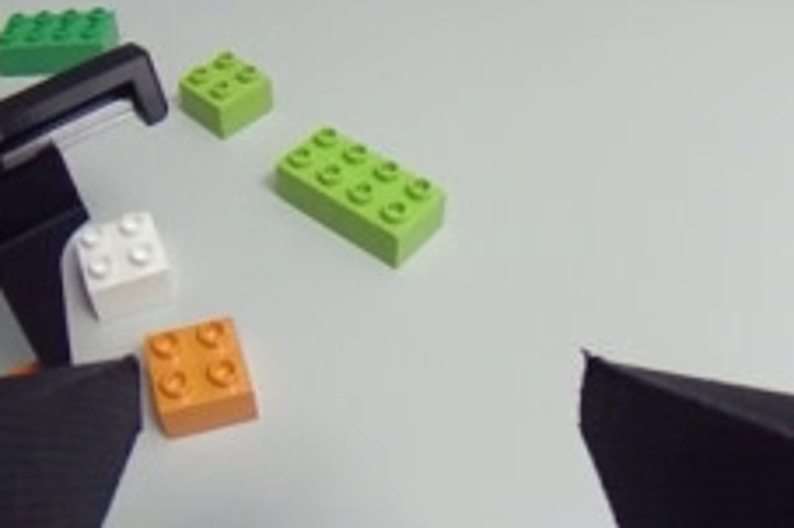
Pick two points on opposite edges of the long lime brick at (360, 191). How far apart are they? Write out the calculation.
Real size ≈ 3.5 cm
Edge pixels: (336, 230), (382, 156)
Size in pixels = sqrt((382 - 336)^2 + (230 - 156)^2) = 87 px
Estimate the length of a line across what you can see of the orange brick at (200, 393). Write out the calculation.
Real size ≈ 3.6 cm
Edge pixels: (187, 326), (208, 432)
Size in pixels = sqrt((208 - 187)^2 + (432 - 326)^2) = 108 px
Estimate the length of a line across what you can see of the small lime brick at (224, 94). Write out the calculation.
Real size ≈ 4.3 cm
Edge pixels: (184, 115), (265, 74)
Size in pixels = sqrt((265 - 184)^2 + (115 - 74)^2) = 91 px
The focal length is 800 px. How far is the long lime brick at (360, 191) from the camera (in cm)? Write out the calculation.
Depth = focal length * real size / size in pixels = 800 * 3.5 / 87 = 32.2 cm
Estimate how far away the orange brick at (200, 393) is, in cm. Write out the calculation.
Depth = focal length * real size / size in pixels = 800 * 3.6 / 108 = 26.7 cm
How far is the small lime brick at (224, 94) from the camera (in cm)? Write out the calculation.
Depth = focal length * real size / size in pixels = 800 * 4.3 / 91 = 37.8 cm
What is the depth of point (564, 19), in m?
0.442
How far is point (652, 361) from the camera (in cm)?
27.4
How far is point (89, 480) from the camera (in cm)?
9.4
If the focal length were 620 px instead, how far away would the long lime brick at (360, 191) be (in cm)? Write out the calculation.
Depth = focal length * real size / size in pixels = 620 * 3.5 / 87 = 24.9 cm
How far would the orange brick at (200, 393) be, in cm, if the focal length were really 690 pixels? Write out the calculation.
Depth = focal length * real size / size in pixels = 690 * 3.6 / 108 = 23.0 cm
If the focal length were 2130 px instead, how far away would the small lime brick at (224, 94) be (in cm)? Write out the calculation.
Depth = focal length * real size / size in pixels = 2130 * 4.3 / 91 = 100.6 cm
